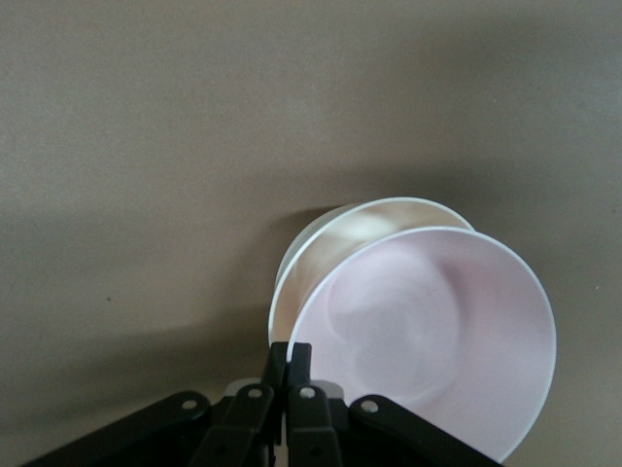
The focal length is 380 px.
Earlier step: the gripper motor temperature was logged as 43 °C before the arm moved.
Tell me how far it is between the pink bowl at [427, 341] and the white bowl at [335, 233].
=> 71 mm
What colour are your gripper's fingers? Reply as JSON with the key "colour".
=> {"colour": "black"}
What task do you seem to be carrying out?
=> Stacking or unstacking bowls.
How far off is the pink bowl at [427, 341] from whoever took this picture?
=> 189 mm
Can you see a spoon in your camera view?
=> No, there is no spoon in view.
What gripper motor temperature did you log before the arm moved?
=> The gripper motor temperature was logged as 43 °C.
